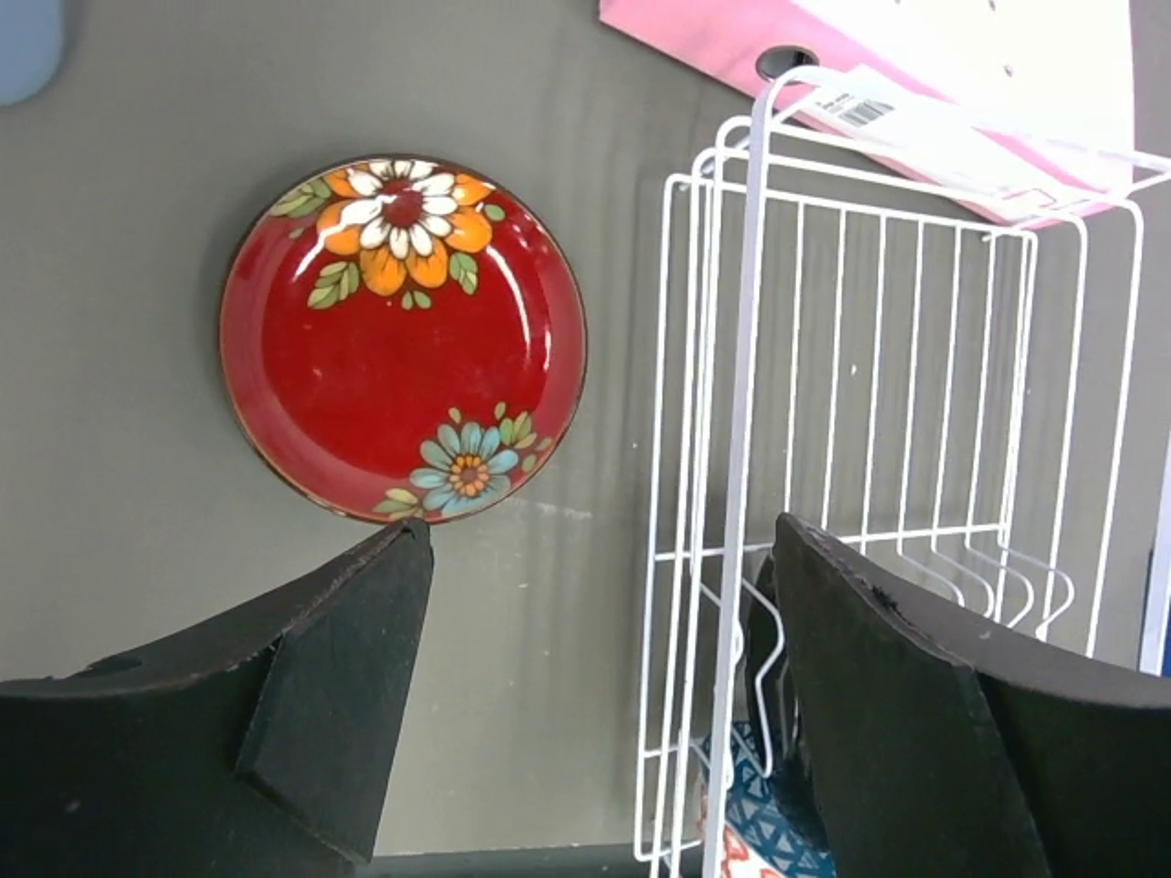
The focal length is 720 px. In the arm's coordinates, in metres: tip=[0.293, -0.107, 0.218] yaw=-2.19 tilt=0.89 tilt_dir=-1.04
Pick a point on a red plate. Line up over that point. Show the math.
Red plate: pixel (403, 335)
Where the gripper would land: (412, 452)
Gap right in the image ≈ -0.003 m
Gap up in the image ≈ 0.053 m
Image right, in the arm's axes = (cos(yaw), sin(yaw)) = (cos(-2.19), sin(-2.19)) = (-0.580, -0.814)
Image up, in the arm's axes = (-sin(yaw), cos(yaw)) = (0.814, -0.580)
Move = gap right × image right + gap up × image up = -0.003 × (-0.580, -0.814) + 0.053 × (0.814, -0.580) = (0.045, -0.028) m
New position = tip + move = (0.293, -0.107) + (0.045, -0.028) = (0.338, -0.135) m
Distance to move = √(0.045² + (-0.028)²) = 0.053 m
Lined up before moving (within 0.02 m)? 0.053 ≥ 0.02, so no
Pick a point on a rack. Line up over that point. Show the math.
Rack: pixel (860, 458)
Where the gripper would land: (412, 452)
Gap right in the image ≈ 0.273 m
Gap up in the image ≈ -0.016 m
Image right, in the arm's axes = (cos(yaw), sin(yaw)) = (cos(-2.19), sin(-2.19)) = (-0.580, -0.814)
Image up, in the arm's axes = (-sin(yaw), cos(yaw)) = (0.814, -0.580)
Move = gap right × image right + gap up × image up = 0.273 × (-0.580, -0.814) + (-0.016) × (0.814, -0.580) = (-0.171, -0.213) m
New position = tip + move = (0.293, -0.107) + (-0.171, -0.213) = (0.122, -0.320) m
Distance to move = √((-0.171)² + (-0.213)²) = 0.273 m
Lined up before moving (within 0.02 m)? 0.273 ≥ 0.02, so no
